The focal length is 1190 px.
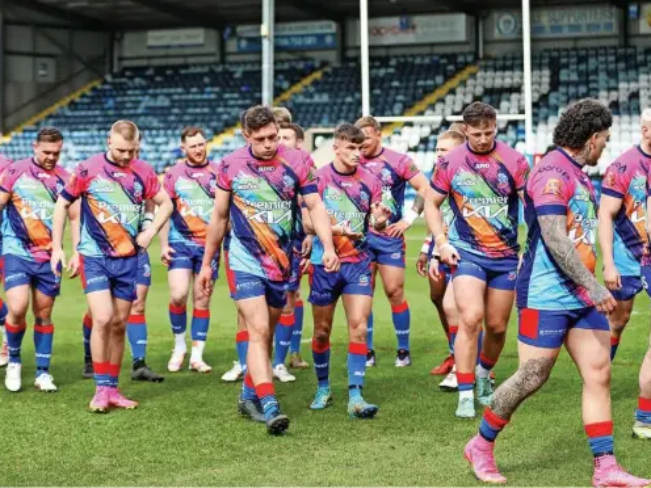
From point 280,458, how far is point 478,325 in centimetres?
192

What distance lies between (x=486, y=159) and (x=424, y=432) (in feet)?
6.21

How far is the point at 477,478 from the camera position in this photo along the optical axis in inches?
242

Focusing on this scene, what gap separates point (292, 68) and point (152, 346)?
33178 millimetres

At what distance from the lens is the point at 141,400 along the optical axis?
864 centimetres

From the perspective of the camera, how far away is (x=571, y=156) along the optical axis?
19.9 feet

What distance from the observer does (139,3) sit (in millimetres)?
41187

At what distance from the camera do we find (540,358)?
19.6 ft

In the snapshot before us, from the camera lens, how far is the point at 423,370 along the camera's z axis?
9897 mm

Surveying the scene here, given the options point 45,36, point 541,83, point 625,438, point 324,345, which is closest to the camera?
point 625,438

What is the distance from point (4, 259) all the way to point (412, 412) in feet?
11.4

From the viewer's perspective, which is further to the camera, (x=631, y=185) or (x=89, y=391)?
(x=89, y=391)

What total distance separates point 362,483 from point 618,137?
2854cm

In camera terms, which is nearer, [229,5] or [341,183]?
[341,183]

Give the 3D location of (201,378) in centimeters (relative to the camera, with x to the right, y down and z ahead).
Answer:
(-100, 109, 963)

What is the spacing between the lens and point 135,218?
28.4 ft

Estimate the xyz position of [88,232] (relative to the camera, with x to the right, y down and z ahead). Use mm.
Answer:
(-1695, -80, 8498)

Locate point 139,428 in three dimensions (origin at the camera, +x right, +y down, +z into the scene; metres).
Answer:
(-1.18, 1.17, 7.56)

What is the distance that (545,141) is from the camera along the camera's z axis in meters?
33.3

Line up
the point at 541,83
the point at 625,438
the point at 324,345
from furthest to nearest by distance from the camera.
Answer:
the point at 541,83 > the point at 324,345 > the point at 625,438

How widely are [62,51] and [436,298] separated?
125ft

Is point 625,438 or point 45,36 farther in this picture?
point 45,36

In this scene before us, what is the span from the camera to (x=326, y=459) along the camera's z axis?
261 inches
